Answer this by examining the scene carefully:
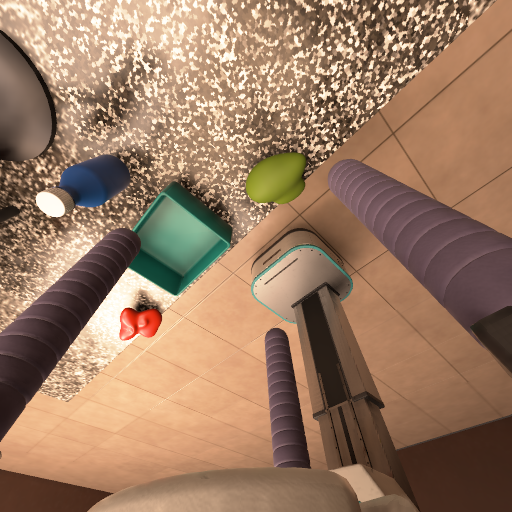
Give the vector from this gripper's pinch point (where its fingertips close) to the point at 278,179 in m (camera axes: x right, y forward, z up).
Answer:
(0.036, 0.189, 0.107)

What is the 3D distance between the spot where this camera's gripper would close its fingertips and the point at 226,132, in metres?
0.280

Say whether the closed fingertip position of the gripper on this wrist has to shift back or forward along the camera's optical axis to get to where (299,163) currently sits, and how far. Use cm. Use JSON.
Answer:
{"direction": "forward", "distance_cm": 18.8}

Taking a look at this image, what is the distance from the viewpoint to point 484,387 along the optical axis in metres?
2.462

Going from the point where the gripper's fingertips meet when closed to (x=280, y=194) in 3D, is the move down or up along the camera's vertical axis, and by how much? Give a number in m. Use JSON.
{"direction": "up", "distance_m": 0.091}

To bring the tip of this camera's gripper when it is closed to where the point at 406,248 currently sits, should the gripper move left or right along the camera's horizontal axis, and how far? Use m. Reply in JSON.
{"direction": "right", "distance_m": 0.040}

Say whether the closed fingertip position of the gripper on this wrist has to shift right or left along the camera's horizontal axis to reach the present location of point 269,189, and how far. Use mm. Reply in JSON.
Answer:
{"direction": "right", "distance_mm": 24}

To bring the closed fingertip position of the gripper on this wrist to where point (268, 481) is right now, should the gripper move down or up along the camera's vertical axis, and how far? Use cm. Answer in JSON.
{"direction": "down", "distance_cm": 2.9}

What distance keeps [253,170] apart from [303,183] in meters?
0.083

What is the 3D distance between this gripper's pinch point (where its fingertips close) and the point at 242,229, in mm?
300

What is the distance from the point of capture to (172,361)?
220.8 centimetres

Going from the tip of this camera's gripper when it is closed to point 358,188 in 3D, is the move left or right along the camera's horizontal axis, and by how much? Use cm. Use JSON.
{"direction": "right", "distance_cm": 4.0}

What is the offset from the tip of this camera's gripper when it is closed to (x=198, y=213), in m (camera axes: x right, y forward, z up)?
(-0.085, 0.229, 0.067)

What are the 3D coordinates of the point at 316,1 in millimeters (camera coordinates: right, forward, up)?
(70, 276, 294)

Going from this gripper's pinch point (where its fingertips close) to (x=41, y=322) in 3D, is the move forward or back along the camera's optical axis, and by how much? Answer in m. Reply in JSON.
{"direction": "back", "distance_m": 0.071}

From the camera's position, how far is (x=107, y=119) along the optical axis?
340mm

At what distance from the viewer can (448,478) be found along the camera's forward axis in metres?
2.882

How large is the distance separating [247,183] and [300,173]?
77 millimetres

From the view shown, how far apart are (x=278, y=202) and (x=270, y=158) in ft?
0.226

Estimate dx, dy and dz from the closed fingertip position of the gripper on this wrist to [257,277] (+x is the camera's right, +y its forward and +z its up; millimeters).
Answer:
(13, 1199, -119)
